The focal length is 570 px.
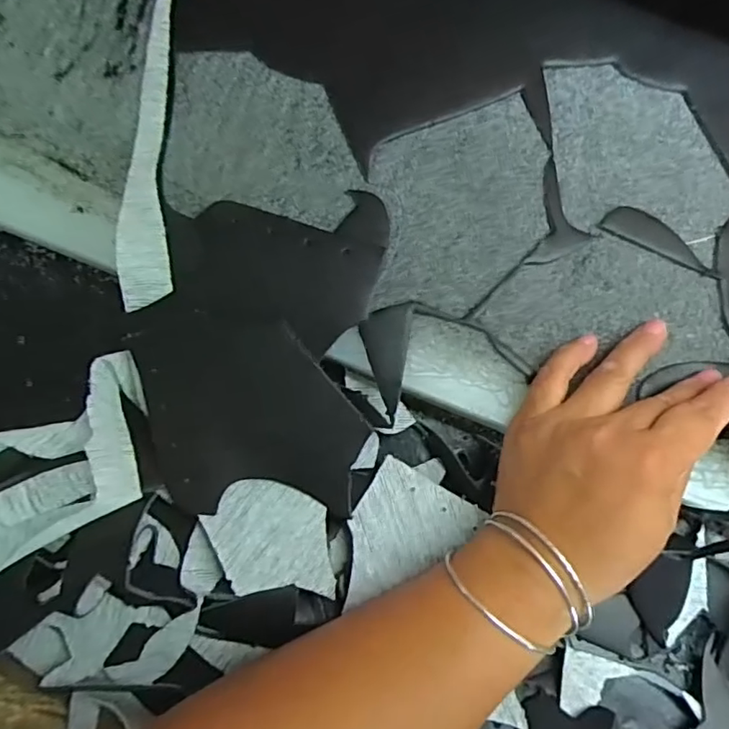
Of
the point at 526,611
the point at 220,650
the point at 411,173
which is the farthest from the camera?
the point at 411,173

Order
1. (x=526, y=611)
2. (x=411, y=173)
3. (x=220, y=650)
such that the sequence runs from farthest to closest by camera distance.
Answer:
(x=411, y=173), (x=220, y=650), (x=526, y=611)

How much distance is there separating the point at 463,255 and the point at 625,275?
9.3 cm

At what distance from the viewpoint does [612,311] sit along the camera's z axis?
1.025ft

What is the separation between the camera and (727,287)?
311 mm

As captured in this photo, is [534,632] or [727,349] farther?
[727,349]

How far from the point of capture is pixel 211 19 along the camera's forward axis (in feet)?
1.099

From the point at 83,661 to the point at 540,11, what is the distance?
0.427 metres

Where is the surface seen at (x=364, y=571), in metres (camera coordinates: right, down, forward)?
(0.001, 0.109, 0.304)

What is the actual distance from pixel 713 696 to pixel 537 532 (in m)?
0.159

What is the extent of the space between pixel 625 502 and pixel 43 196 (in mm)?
333

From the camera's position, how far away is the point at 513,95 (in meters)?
0.327

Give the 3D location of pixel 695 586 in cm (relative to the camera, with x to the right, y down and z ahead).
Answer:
(18.9, 12.6, 31.4)

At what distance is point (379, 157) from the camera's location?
0.326 metres

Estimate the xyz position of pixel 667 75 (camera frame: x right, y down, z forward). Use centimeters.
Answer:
(18.1, -17.3, 32.7)

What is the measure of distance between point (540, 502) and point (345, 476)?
4.06 inches

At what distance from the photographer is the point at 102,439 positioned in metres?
0.305

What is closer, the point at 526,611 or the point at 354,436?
the point at 526,611

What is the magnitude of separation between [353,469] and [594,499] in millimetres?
126

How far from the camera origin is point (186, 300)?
31.7 cm

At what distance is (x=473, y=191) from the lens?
321 mm

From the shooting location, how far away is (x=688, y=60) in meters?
0.325

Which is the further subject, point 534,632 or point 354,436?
point 354,436
